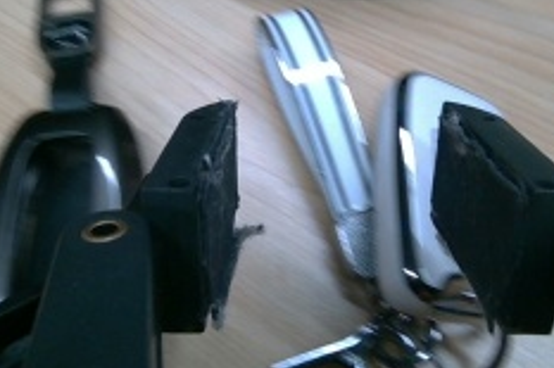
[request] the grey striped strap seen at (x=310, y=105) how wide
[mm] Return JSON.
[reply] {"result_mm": 18}
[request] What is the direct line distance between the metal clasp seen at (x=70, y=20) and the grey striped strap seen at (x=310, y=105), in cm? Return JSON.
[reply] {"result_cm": 9}
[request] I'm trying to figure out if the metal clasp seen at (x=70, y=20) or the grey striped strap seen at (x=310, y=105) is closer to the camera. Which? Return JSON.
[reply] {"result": "grey striped strap"}
